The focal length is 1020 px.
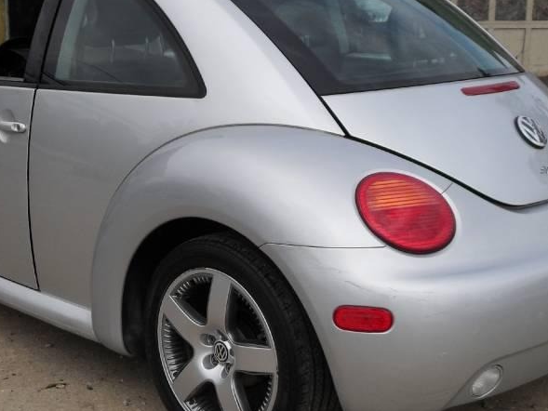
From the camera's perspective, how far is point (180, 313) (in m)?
3.06

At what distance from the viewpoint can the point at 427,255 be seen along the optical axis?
2.68 m

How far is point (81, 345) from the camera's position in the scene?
399 cm

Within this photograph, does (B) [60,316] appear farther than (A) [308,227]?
Yes

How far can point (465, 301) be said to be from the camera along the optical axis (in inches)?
104

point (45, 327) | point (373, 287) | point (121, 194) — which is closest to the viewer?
point (373, 287)

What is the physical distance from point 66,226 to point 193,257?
0.63 metres

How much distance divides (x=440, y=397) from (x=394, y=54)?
1.16 metres

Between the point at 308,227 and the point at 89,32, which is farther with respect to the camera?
the point at 89,32

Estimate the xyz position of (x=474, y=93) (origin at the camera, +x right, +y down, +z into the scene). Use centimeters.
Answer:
(62, -35, 321)

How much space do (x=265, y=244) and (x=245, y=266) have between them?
0.12m

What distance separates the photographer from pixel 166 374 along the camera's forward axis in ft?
10.4

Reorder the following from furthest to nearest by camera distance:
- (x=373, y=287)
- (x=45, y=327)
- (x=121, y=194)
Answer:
(x=45, y=327) → (x=121, y=194) → (x=373, y=287)

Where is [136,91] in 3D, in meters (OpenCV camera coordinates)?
(-0.44, -0.37, 3.26)

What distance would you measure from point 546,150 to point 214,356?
3.87ft

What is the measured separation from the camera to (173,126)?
3.11 m

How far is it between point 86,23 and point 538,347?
182 centimetres

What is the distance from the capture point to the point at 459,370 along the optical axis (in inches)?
105

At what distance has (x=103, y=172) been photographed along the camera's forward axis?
3.26m

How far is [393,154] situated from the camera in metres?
2.84

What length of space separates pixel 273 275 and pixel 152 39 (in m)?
0.96

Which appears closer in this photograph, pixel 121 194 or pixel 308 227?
pixel 308 227

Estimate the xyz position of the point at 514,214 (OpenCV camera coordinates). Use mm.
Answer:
(665, 24, 2861)
